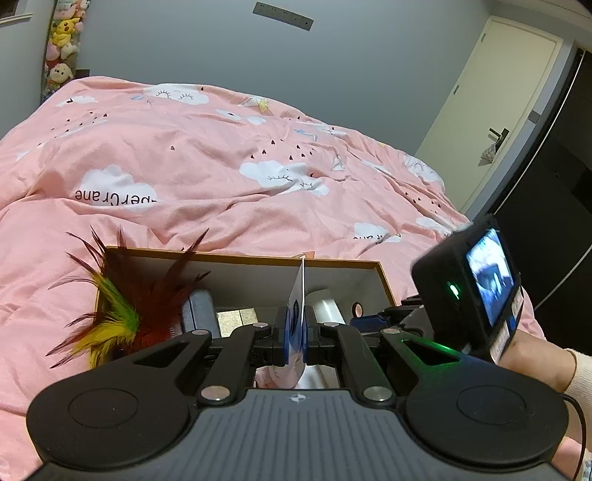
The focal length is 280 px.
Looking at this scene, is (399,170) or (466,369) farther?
(399,170)

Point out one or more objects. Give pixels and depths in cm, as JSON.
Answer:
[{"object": "white cloud", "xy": [111, 189], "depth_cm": 36.7}, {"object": "pink duvet", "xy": [207, 155], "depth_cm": 49.8}]

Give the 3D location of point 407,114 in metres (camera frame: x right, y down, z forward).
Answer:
(1.010, -1.215, 2.177)

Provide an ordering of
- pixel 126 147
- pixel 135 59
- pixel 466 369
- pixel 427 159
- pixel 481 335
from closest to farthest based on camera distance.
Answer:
pixel 466 369
pixel 481 335
pixel 126 147
pixel 135 59
pixel 427 159

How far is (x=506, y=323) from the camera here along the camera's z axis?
14.2cm

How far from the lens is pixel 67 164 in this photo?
0.316 m

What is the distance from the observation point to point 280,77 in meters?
1.751

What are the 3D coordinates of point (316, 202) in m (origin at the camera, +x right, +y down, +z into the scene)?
(0.041, -0.096, 0.594)

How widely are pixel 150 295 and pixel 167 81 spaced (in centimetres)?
192.8

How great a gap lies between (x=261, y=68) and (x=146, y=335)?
1.992 meters

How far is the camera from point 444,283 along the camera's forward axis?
140 mm

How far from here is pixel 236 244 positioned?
42.3 centimetres

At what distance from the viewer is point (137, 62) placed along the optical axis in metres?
1.332

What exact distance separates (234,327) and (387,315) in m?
0.152

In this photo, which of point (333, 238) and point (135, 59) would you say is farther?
point (135, 59)

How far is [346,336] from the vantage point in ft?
0.313

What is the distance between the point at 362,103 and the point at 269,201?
1995mm

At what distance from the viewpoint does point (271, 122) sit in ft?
2.756
